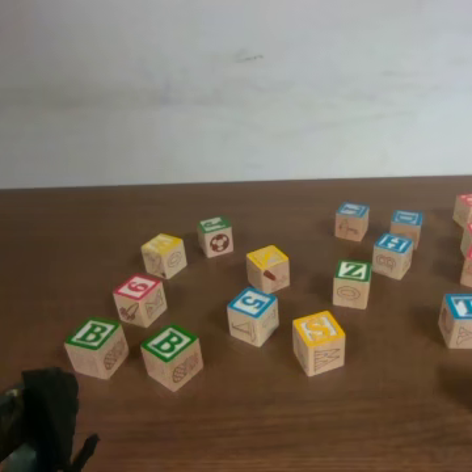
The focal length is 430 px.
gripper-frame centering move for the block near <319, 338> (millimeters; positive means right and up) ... (24, -125)
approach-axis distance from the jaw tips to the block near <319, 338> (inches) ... 6.6
